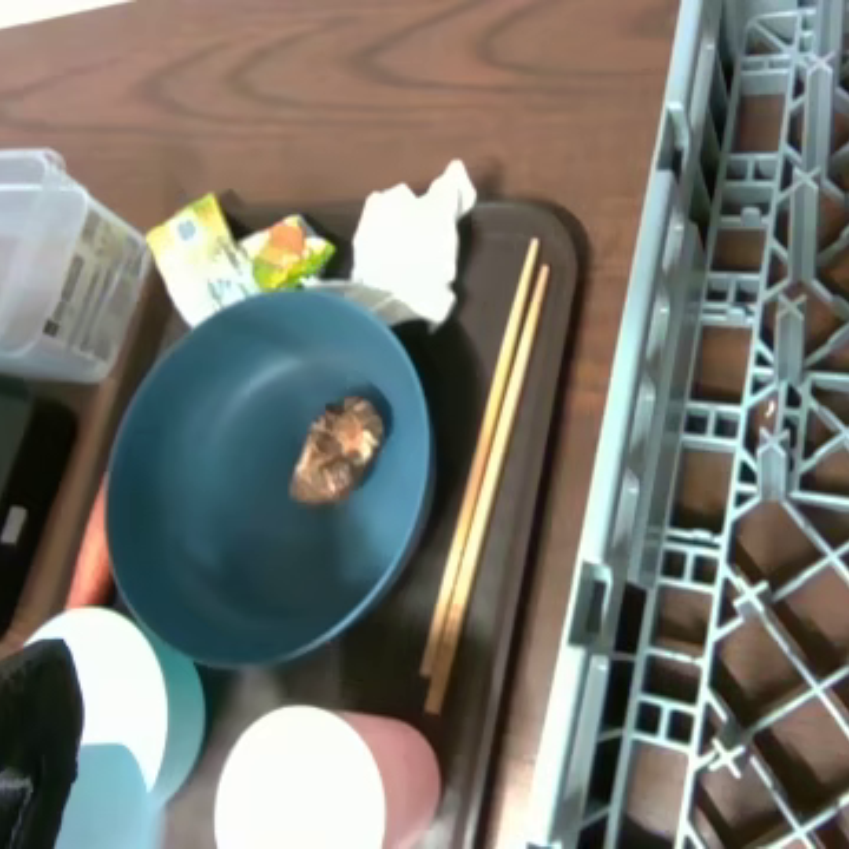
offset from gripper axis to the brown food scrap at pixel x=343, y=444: 7.0 cm left, 11.3 cm down
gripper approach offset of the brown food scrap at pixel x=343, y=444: 30.0 cm
